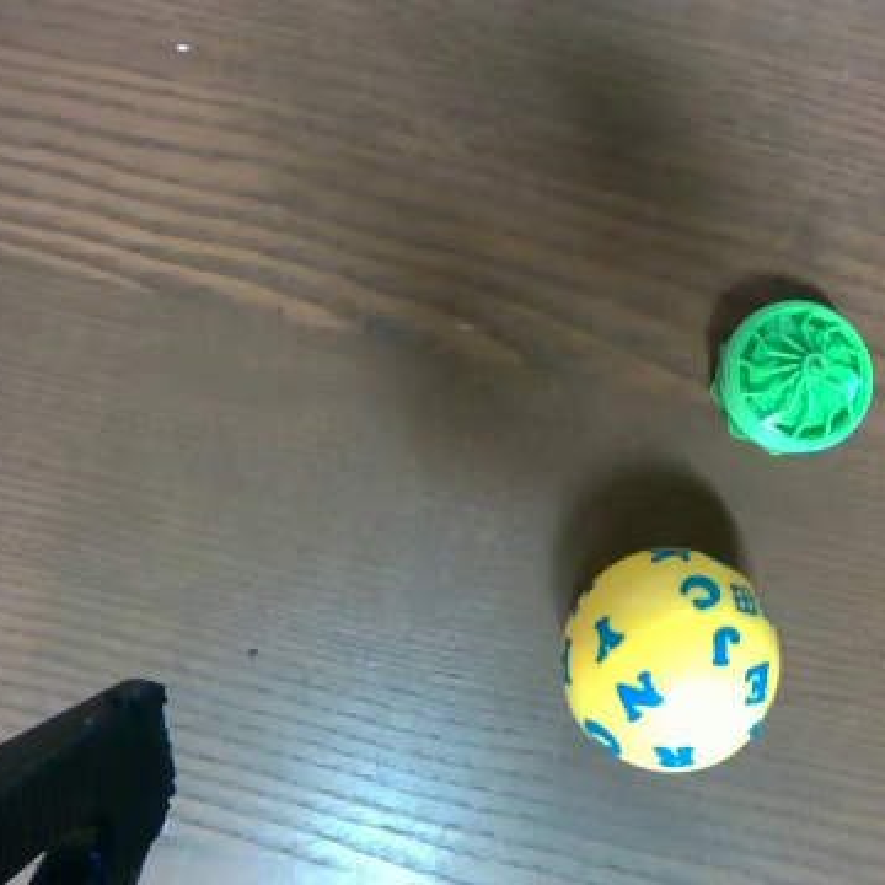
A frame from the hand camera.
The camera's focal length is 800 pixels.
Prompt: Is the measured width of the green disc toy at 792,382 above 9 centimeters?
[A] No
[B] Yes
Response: A

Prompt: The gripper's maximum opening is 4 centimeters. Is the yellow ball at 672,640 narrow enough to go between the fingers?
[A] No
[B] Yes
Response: A

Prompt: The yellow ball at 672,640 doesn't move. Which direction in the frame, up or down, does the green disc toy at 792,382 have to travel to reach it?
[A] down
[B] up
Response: A

